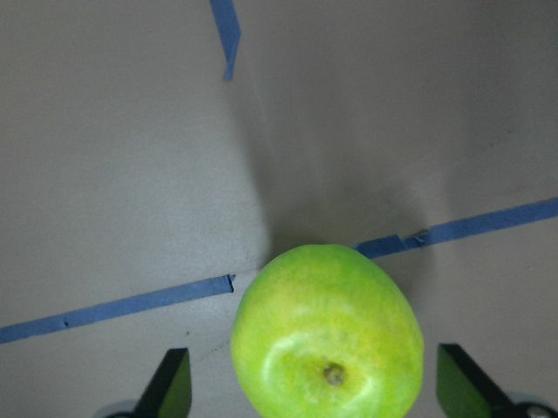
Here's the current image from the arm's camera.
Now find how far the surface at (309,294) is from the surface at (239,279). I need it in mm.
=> 69 millimetres.
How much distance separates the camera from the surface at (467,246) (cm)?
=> 20.3 centimetres.
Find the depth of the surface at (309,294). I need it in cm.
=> 15.6 centimetres.
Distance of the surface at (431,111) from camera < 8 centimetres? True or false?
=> False.
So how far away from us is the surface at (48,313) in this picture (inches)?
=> 9.0 inches.
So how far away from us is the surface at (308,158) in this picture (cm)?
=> 19.6 centimetres.
